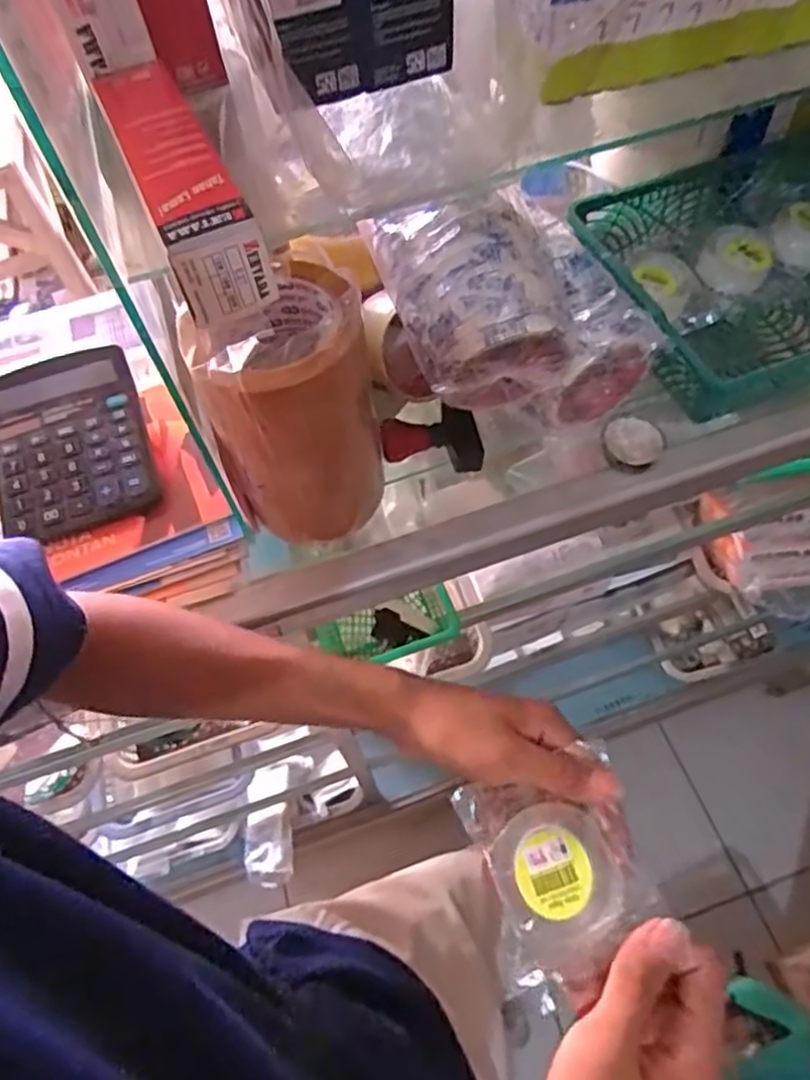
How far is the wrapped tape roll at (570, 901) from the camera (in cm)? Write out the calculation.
Edge pixels: (501, 788), (581, 1015)
Physical size ≈ 13.1 cm
Size in pixels = √((581 - 501)² + (1015 - 788)²) = 241 px
Focal length ≈ 680 px
Distance = focal length · physical size / size in pixels = 680 · 13.1 / 241 = 37.0 cm
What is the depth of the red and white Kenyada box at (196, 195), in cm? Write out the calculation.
Edge pixels: (138, 66), (247, 317)
Physical size ≈ 13.3 cm
Size in pixels = √((247 - 138)² + (317 - 66)²) = 274 px
Distance = focal length · physical size / size in pixels = 680 · 13.3 / 274 = 33.0 cm
